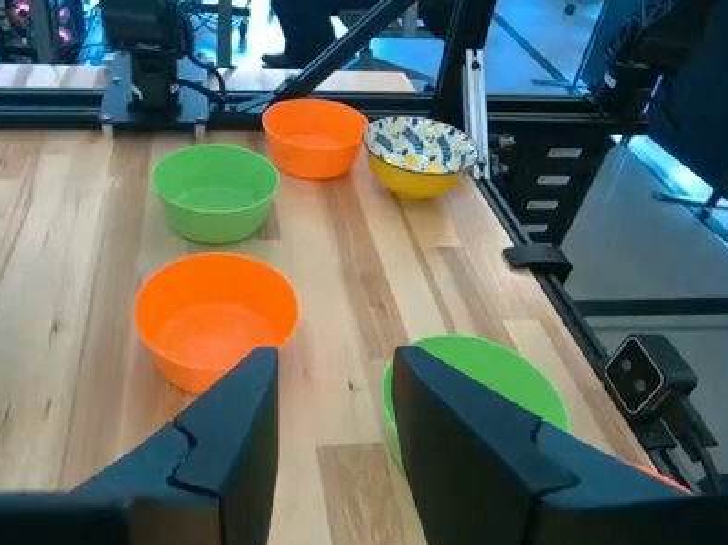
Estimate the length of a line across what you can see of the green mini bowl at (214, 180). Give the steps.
Physical span: about 11.2 cm
Opposite edges: (158, 194), (273, 194)
Span in pixels = 273 - 158 = 115 px
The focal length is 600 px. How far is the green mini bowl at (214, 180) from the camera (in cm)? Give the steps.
Depth = focal length * physical span / span in pixels = 600 * 11.2 / 115 = 58.4 cm
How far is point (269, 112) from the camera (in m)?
0.679
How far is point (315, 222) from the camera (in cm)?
59.4
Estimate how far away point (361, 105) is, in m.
0.781
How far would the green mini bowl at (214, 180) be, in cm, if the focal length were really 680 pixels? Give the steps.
Depth = focal length * physical span / span in pixels = 680 * 11.2 / 115 = 66.2 cm
